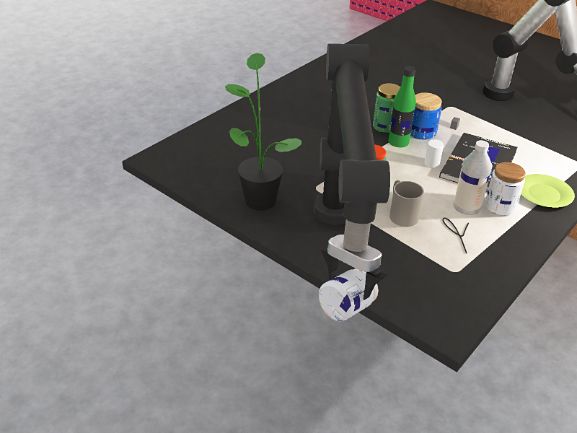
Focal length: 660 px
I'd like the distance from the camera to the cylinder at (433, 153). About 178 cm from the camera.
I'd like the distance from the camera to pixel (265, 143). About 189 cm from the camera.
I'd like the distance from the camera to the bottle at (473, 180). About 159 cm from the camera.
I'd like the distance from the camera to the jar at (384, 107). About 189 cm from the camera.
